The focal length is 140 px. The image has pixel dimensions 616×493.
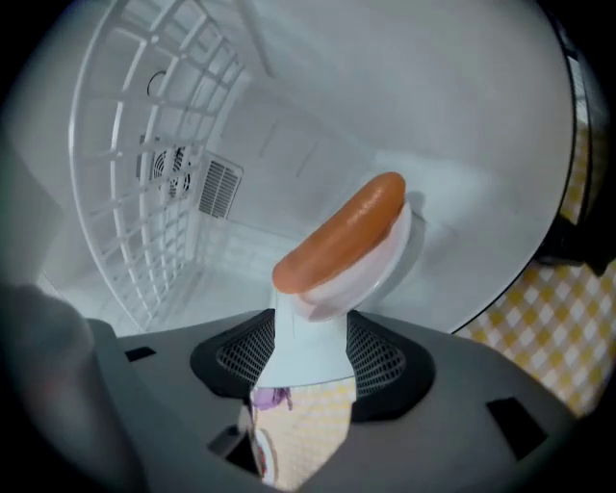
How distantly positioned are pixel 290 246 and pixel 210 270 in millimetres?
176

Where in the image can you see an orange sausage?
(340, 234)

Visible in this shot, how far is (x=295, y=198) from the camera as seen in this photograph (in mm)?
196

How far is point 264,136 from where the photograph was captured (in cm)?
14.6

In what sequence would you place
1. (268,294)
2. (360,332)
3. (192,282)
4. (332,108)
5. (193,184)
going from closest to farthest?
1. (360,332)
2. (332,108)
3. (193,184)
4. (192,282)
5. (268,294)

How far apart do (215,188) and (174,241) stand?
5.02 inches

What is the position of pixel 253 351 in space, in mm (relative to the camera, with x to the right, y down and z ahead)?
(-32, 62, 68)

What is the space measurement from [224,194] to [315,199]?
0.128 m

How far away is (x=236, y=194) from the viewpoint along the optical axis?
18.3 centimetres

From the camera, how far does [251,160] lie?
16.1 cm

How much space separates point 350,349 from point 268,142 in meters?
0.218

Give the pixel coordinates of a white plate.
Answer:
(385, 257)

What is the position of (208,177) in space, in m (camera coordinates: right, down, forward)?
(-0.139, -0.089, 0.165)

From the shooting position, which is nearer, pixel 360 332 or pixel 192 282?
pixel 360 332

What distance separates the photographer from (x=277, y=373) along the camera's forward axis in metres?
0.156

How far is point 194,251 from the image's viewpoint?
23.1 cm

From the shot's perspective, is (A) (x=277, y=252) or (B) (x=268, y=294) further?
(B) (x=268, y=294)

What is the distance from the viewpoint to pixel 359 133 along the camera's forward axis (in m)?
0.147

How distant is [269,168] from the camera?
0.169 metres
